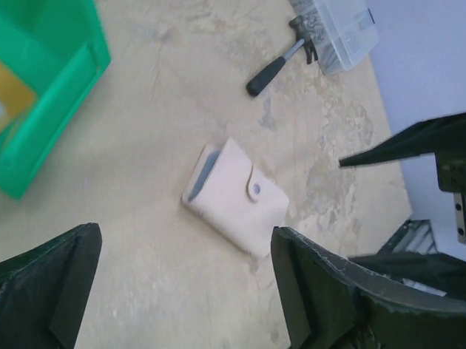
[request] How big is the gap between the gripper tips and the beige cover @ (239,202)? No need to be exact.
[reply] about 154 mm
